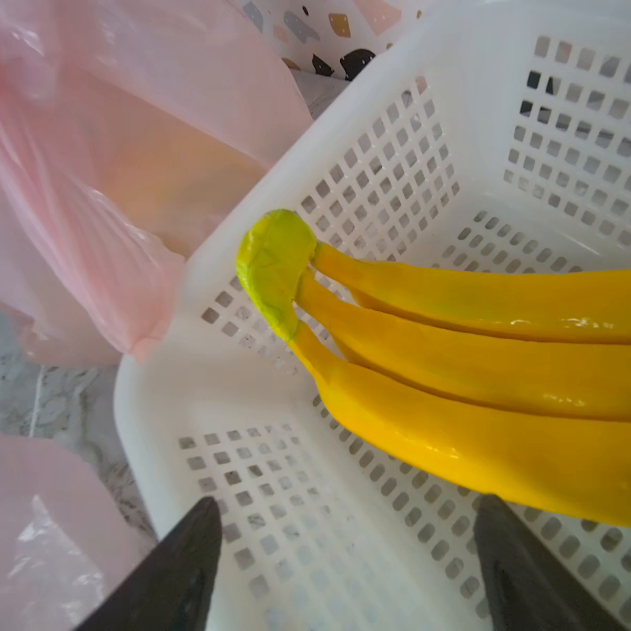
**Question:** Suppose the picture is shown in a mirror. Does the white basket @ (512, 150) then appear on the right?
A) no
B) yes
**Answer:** A) no

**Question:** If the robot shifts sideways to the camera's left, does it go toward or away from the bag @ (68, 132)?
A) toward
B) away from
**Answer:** A) toward

